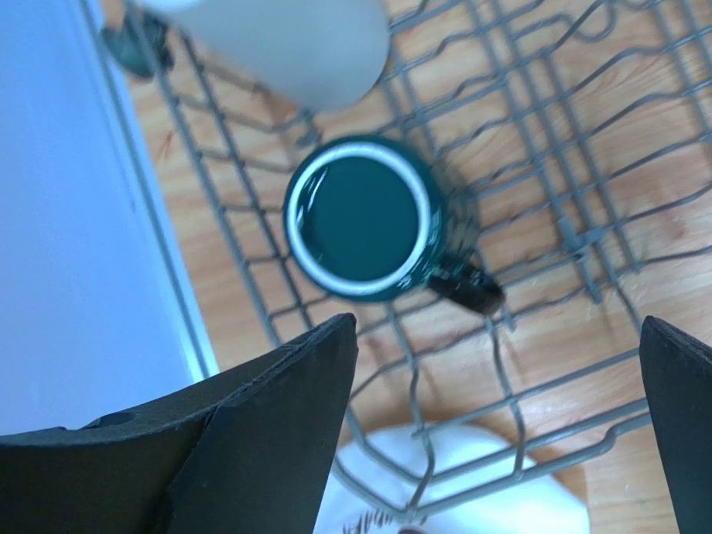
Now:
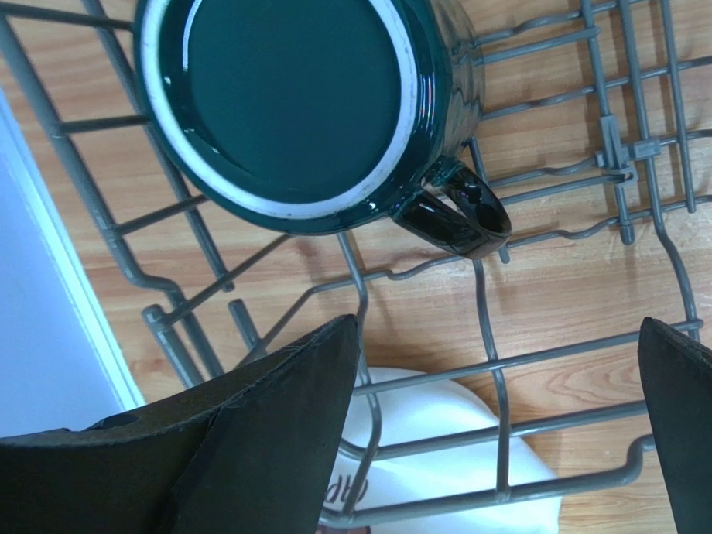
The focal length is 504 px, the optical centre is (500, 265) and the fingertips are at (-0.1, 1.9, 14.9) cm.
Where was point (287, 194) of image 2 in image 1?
[362, 279]
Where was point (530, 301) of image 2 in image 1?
[537, 360]
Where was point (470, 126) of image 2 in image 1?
[471, 239]
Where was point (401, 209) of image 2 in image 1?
[427, 279]
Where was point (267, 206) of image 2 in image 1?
[349, 288]
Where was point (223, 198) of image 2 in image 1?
[327, 286]
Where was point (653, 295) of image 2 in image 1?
[629, 341]
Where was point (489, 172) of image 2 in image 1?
[492, 269]
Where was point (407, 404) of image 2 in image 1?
[451, 444]
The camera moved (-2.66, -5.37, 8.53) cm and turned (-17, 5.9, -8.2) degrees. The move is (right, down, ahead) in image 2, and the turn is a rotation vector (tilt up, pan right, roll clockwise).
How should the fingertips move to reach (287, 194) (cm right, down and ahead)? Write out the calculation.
In image 1: (362, 279)
Lens distortion: small
Corrected for the turn = (362, 279) rotated by (17, -5.9, 8.2) degrees = (307, 98)
Disparity in y = 98 − 194 = -96 px
Pixels from centre = 98 − 265 = -167 px
Depth = (focal length × move down − pixels from centre × move ahead) / disparity = (504 × (-5.37) − (-167) × 8.53) / (-96) = (-2706.48 − (-1424.51)) / (-96) = -1281.97 / (-96) = 13.4 cm
Right of the camera = (x − centre x) × depth / focal length = (287 − 500) × 13.4 / 504 = -5.7 cm
Down from the camera = (y − centre y) × depth / focal length = (194 − 265) × 13.4 / 504 = -1.9 cm
Offset = (right, down, depth) − fingertips = (-5.7, -1.9, 13.4) − (-0.1, 1.9, 14.9) = (-5.6, -3.8, -1.5) cm
Would closing now pinch that exact spot? no
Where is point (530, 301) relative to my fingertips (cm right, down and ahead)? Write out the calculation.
In image 1: (537, 360)
Lens distortion: small
Corrected for the turn = (537, 360) rotated by (17, -5.9, 8.2) degrees = (482, 210)
Disparity in y = 210 − 301 = -91 px
Pixels from centre = 210 − 265 = -55 px
Depth = (focal length × move down − pixels from centre × move ahead) / disparity = (504 × (-5.37) − (-55) × 8.53) / (-91) = (-2706.48 − (-469.15)) / (-91) = -2237.33 / (-91) = 24.6 cm
Right of the camera = (x − centre x) × depth / focal length = (530 − 500) × 24.6 / 504 = 1.5 cm
Down from the camera = (y − centre y) × depth / focal length = (301 − 265) × 24.6 / 504 = 1.8 cm
Offset = (right, down, depth) − fingertips = (1.5, 1.8, 24.6) − (-0.1, 1.9, 14.9) = (1.6, -0.1, 9.7) cm
Would closing now pinch that exact spot? no
